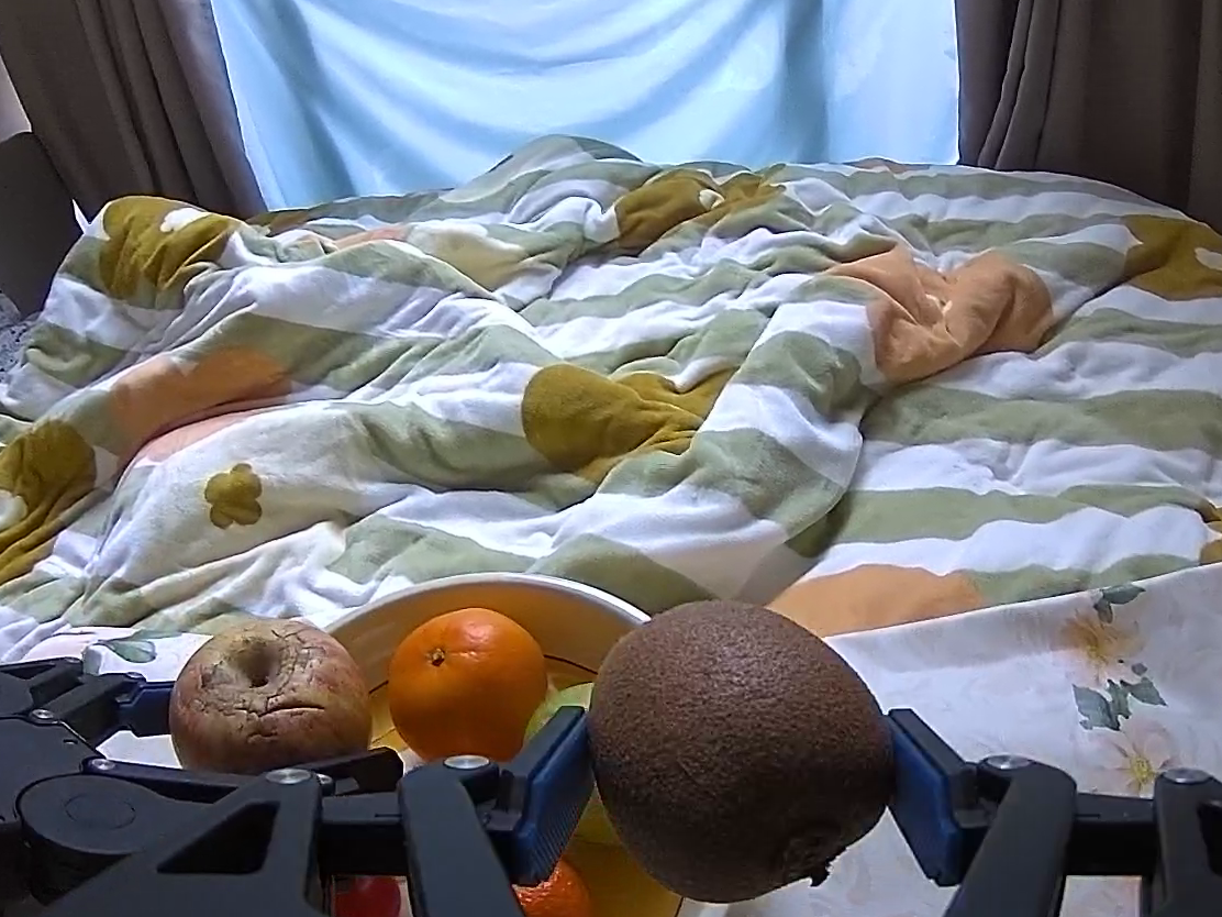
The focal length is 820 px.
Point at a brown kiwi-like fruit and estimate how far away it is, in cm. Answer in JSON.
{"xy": [741, 749], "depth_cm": 11.1}
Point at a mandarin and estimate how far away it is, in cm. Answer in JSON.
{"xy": [466, 680], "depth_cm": 25.2}
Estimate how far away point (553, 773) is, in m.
0.11
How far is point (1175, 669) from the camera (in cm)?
27.7
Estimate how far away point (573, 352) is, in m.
0.80
